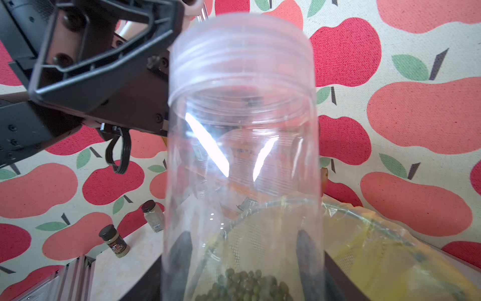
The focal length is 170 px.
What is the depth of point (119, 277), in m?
0.506
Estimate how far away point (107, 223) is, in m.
0.642
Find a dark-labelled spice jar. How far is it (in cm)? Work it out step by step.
Location: (109, 234)
Edges: (104, 227), (124, 255)
Apparent span = √((124 − 104)² + (255 − 227)²) = 34 px
Physical span ≈ 11.1 cm
Distance = focal length × physical span ÷ apparent span = 170 × 11.1 ÷ 34 = 55.5 cm
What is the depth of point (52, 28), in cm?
6.7
